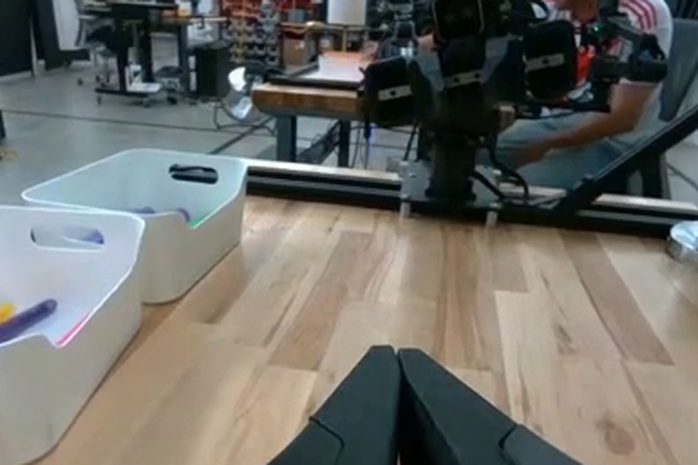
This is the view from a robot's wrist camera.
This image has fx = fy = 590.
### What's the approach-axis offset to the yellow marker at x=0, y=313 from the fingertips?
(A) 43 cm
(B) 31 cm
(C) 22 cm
(B) 31 cm

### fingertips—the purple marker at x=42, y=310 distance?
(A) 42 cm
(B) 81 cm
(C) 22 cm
(A) 42 cm

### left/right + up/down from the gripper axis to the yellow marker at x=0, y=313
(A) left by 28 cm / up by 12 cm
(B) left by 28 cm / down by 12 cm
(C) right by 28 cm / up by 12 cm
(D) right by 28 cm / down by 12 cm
(B) left by 28 cm / down by 12 cm

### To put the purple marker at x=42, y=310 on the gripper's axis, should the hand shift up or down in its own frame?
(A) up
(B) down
(B) down

